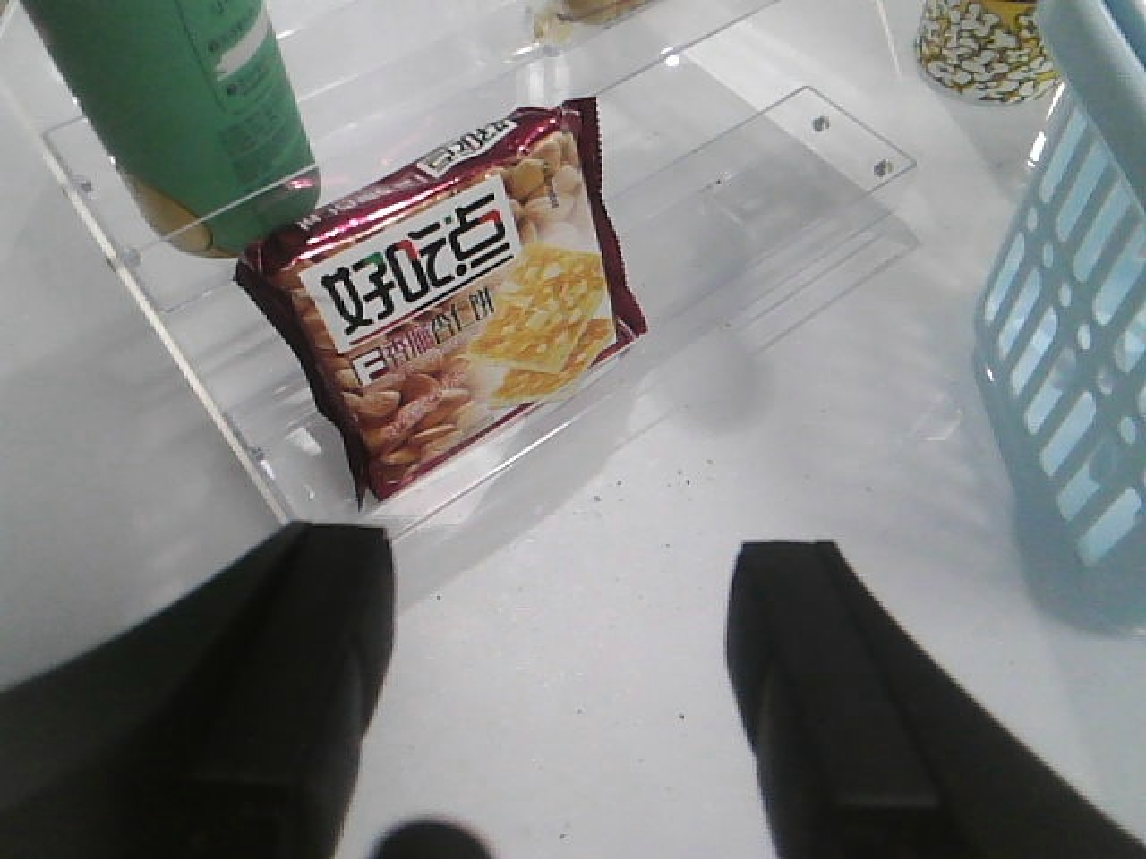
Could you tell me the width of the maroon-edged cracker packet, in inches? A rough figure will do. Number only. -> 5
